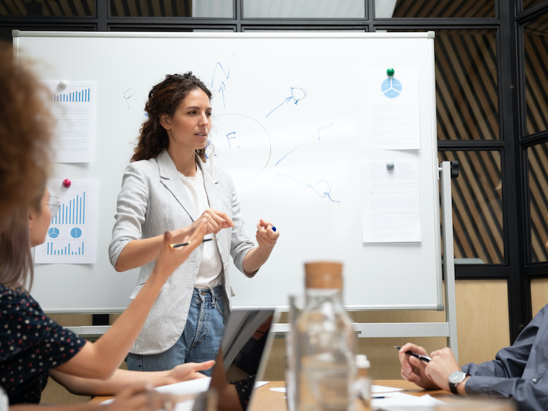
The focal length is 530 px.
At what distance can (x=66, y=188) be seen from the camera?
8.19 ft

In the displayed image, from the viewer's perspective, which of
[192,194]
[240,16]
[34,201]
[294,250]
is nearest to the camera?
[34,201]

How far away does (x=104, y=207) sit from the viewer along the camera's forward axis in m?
2.50

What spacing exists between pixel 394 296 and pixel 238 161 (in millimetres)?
976

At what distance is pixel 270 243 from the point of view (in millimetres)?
1928

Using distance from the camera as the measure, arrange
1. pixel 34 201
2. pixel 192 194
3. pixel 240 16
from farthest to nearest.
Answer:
pixel 240 16 → pixel 192 194 → pixel 34 201

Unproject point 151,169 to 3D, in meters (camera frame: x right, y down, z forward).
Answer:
(-0.46, -0.14, 2.01)

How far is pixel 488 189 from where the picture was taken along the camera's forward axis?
3.10 m

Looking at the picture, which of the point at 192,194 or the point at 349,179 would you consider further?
the point at 349,179

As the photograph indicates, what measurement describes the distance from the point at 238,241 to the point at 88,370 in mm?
1172

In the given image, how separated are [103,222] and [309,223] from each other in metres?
0.97

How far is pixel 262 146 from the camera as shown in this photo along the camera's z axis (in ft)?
8.41

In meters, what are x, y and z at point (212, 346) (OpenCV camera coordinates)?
(-0.22, 0.50, 1.89)

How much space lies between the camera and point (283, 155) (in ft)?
8.42

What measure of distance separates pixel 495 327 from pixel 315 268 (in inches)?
104

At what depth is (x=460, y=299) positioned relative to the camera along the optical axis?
2.96 m

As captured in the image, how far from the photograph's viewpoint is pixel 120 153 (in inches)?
99.8

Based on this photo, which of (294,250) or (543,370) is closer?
(543,370)

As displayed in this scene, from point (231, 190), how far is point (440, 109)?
1.58 meters

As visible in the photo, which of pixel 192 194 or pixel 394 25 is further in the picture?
pixel 394 25

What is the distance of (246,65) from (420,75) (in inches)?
33.6

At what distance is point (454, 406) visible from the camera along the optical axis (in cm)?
48

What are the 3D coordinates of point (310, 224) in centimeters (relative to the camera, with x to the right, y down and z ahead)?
(17, 9, 253)
